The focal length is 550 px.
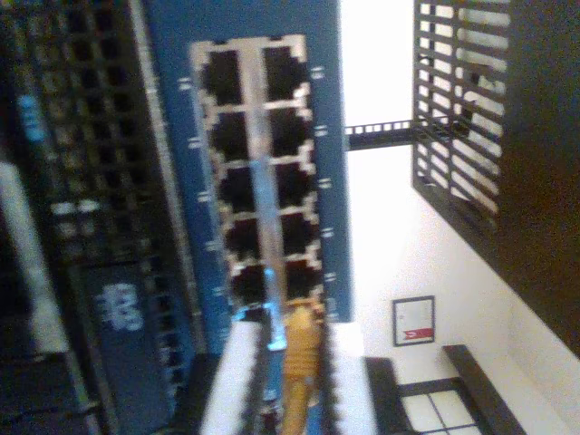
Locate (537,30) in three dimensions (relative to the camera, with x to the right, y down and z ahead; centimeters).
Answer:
(14.0, -10.8, 32.3)

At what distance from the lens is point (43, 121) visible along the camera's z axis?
0.118 m

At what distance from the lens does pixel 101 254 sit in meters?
0.133

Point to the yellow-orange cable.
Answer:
(301, 358)

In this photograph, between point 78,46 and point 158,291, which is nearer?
point 78,46

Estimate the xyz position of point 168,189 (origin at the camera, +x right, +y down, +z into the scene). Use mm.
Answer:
(-31, -6, 132)

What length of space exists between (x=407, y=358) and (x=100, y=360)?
5.011 metres

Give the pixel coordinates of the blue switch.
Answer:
(168, 54)

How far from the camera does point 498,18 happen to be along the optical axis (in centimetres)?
37.1

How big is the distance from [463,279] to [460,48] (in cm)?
431.1

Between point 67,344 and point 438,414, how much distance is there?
15.298 feet

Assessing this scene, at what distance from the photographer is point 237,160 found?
0.139 m

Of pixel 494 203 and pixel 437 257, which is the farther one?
pixel 437 257

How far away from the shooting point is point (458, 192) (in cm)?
48.1

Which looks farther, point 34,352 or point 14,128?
point 34,352

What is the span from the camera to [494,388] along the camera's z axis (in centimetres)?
441.5

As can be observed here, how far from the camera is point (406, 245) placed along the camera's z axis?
14.060 feet

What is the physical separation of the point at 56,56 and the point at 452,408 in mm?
4748

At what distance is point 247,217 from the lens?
0.146 meters
